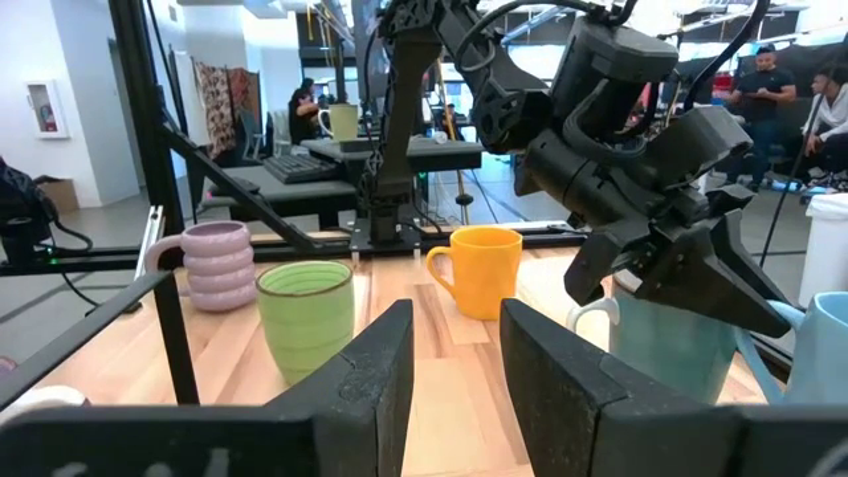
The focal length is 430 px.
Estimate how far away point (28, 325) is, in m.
2.295
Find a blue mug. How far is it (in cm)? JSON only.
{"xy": [816, 386], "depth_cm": 21.3}
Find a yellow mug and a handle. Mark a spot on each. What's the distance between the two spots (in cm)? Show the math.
Yellow mug: at (484, 252), depth ~ 50.4 cm
Handle: at (790, 313), depth ~ 24.2 cm
Gap across the image ~ 13.9 cm
Depth gap = 50.4 - 24.2 = 26.2 cm
Total distance = sqrt(gap across the image**2 + depth gap**2) = sqrt(13.9**2 + 26.2**2) = 29.7 cm
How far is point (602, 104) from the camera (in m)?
0.297
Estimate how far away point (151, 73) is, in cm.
64.3
